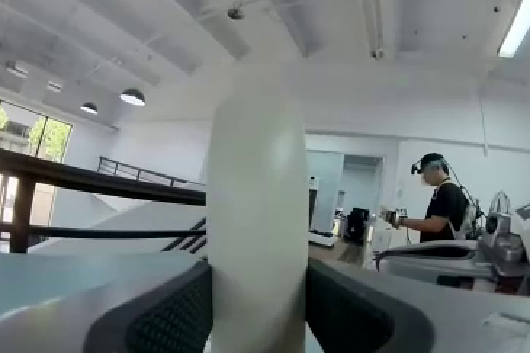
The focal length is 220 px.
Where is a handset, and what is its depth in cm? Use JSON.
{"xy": [254, 265], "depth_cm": 8.4}
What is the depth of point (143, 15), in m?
3.450
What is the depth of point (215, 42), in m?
4.007
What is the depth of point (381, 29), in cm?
245.5
